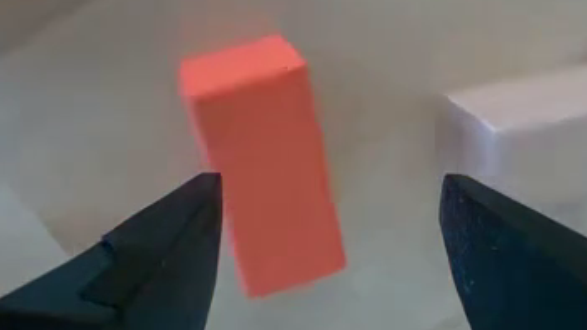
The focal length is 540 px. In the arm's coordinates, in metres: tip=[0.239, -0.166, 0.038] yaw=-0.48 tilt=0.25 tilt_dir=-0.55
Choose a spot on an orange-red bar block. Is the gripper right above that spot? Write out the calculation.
Orange-red bar block: pixel (261, 163)
Where the gripper would land: (309, 152)
Gap right in the image ~ -0.012 m
Gap up in the image ~ -0.002 m
Image right, in the arm's axes = (cos(yaw), sin(yaw)) = (cos(-0.48), sin(-0.48)) = (0.887, -0.462)
Image up, in the arm's axes = (-sin(yaw), cos(yaw)) = (0.462, 0.887)
Move = gap right * image right + gap up * image up = -0.012 * (0.887, -0.462) + (-0.002) * (0.462, 0.887) = (-0.012, 0.004) m
New position = tip + move = (0.239, -0.166) + (-0.012, 0.004) = (0.227, -0.162) m
Length of the move = sqrt((-0.012)**2 + 0.004**2) = 0.013 m
Lined up (within 0.02 m)? 0.013 < 0.02, so yes
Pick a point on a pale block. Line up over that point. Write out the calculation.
Pale block: pixel (556, 119)
Where the gripper would land: (309, 152)
Gap right in the image ~ 0.067 m
Gap up in the image ~ 0.002 m
Image right, in the arm's axes = (cos(yaw), sin(yaw)) = (cos(-0.48), sin(-0.48)) = (0.887, -0.462)
Image up, in the arm's axes = (-sin(yaw), cos(yaw)) = (0.462, 0.887)
Move = gap right * image right + gap up * image up = 0.067 * (0.887, -0.462) + 0.002 * (0.462, 0.887) = (0.060, -0.029) m
New position = tip + move = (0.239, -0.166) + (0.060, -0.029) = (0.299, -0.195) m
Length of the move = sqrt(0.060**2 + (-0.029)**2) = 0.067 m
Lined up before moving (within 0.02 m)? 0.067 >= 0.02, so no
